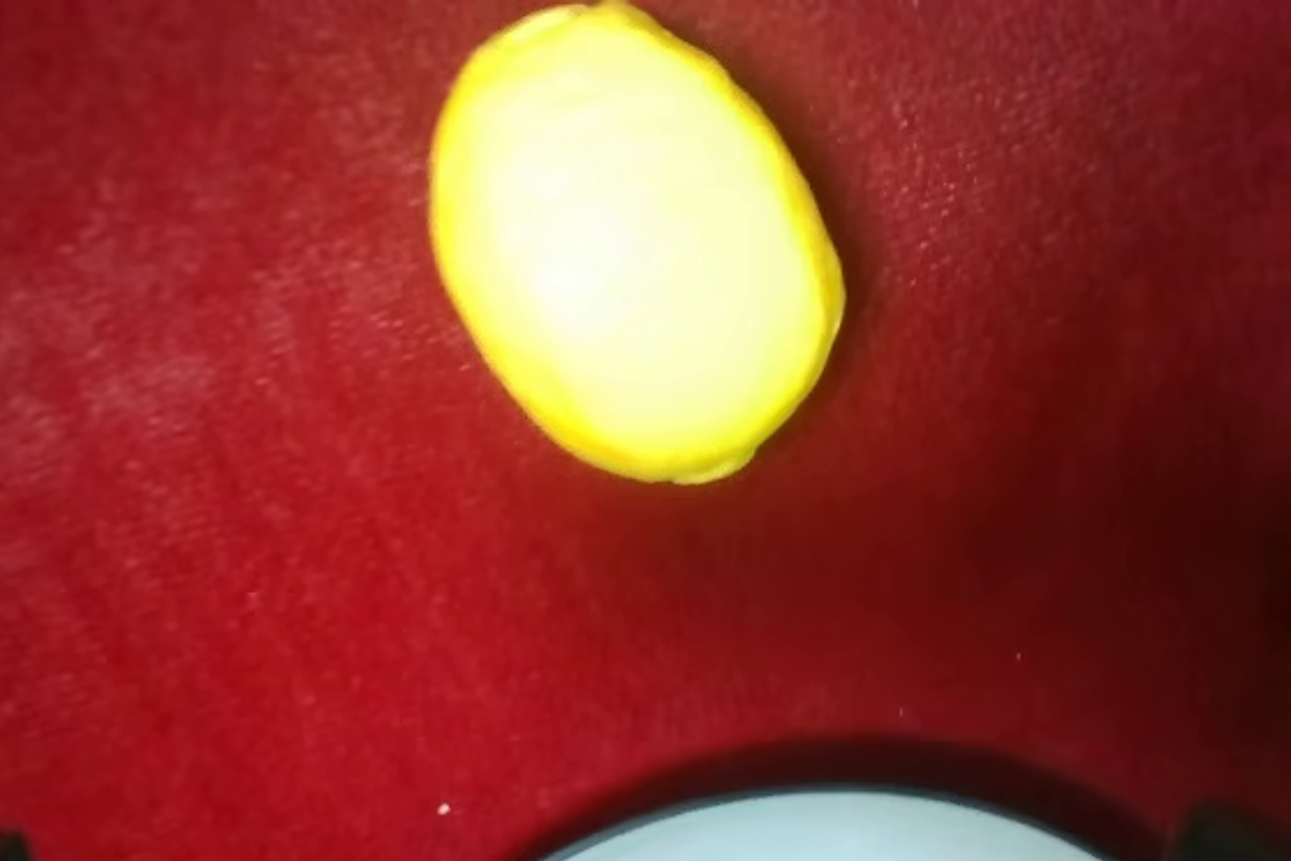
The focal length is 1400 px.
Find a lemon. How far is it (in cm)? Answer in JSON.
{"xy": [635, 253], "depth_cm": 21.6}
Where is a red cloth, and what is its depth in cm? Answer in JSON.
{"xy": [209, 579], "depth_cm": 26.6}
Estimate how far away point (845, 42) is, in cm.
26.5
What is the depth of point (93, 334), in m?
0.261
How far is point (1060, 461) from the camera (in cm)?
27.7
